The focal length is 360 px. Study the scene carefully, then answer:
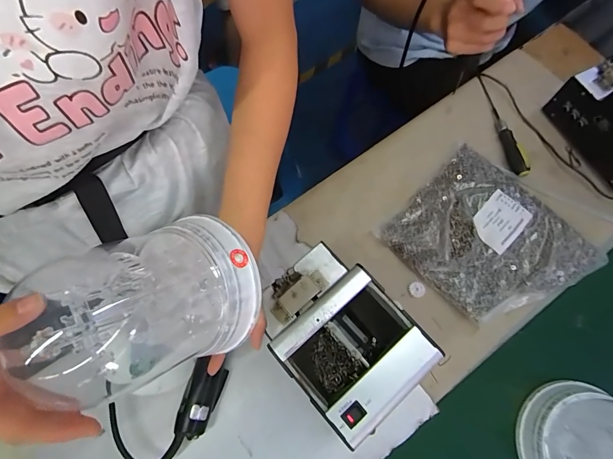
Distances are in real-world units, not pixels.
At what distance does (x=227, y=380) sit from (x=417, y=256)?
305 millimetres

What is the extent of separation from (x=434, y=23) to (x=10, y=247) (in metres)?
0.62

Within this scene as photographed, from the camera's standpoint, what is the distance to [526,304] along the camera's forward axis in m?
0.47

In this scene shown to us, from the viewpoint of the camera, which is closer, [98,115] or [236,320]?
[98,115]

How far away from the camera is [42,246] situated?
0.35 m

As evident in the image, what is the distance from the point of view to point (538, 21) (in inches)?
39.61

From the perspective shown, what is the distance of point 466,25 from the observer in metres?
0.46

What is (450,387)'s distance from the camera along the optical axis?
0.45 metres

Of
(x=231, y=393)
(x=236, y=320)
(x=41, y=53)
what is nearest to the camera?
(x=41, y=53)

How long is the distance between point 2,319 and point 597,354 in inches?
24.85

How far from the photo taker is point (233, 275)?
34.2 cm

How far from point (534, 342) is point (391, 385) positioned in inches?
11.72

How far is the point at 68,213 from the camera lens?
32.7 cm

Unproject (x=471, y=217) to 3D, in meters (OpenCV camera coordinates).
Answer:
(0.223, -0.016, 0.481)

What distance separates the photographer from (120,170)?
33.8 centimetres

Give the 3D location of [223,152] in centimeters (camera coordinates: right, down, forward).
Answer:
(-9.8, -9.1, 42.0)

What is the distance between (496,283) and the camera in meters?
0.47

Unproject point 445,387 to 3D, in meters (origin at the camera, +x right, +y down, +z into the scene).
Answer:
(0.176, 0.201, 0.450)

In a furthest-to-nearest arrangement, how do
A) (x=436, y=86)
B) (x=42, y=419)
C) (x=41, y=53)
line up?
(x=436, y=86) > (x=42, y=419) > (x=41, y=53)

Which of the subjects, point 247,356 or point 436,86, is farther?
point 436,86

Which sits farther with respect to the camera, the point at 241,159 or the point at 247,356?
the point at 247,356

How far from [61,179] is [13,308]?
4.31 inches

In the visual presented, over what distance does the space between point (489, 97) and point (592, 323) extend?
37.3 cm
